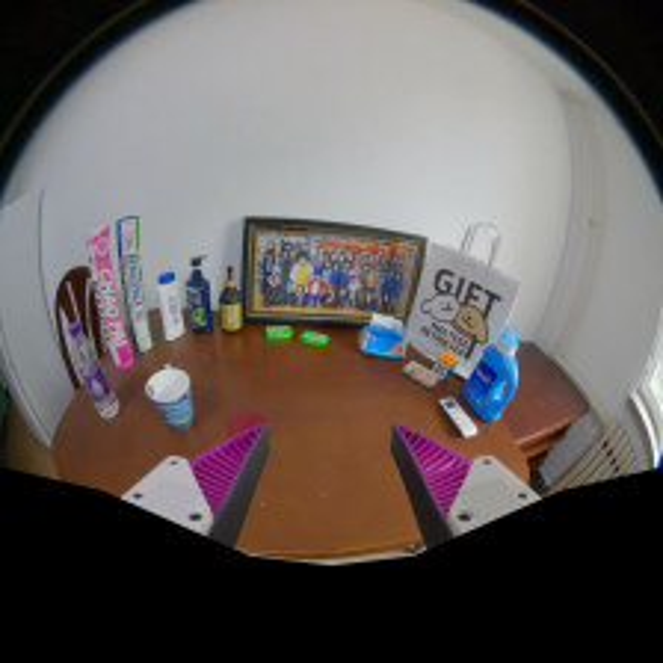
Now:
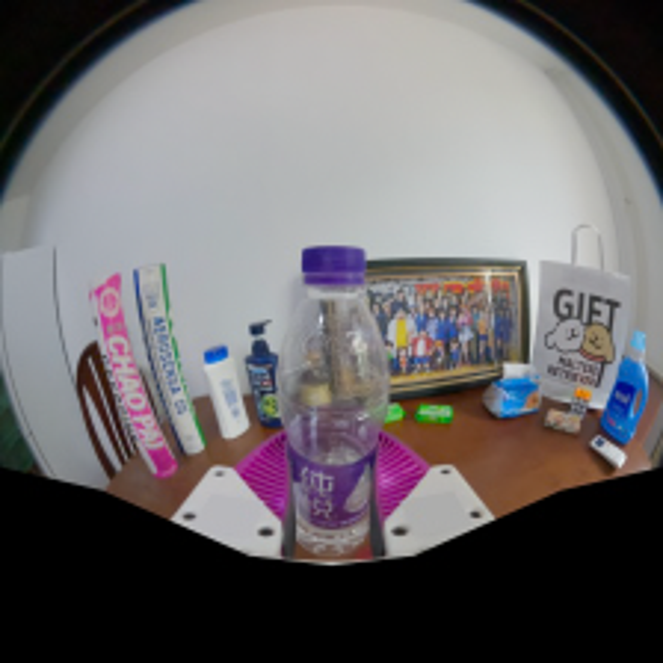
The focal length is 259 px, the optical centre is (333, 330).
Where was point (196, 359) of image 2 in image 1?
[153, 281]
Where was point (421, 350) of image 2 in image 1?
[315, 290]
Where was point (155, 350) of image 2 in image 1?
[127, 276]
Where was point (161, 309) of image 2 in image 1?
[133, 248]
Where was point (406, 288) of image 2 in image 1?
[312, 242]
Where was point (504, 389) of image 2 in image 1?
[371, 333]
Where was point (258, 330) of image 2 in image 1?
[197, 262]
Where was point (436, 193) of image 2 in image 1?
[357, 170]
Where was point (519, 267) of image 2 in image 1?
[419, 243]
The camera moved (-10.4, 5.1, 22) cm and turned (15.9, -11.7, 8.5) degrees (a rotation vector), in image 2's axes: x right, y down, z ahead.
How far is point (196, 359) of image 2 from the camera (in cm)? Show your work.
Match in image 1: (153, 281)
Lens distortion: too large to triangulate
Estimated depth ~ 68.5 cm
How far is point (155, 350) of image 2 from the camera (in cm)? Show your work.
Match in image 1: (127, 276)
Lens distortion: too large to triangulate
Estimated depth ~ 38.1 cm
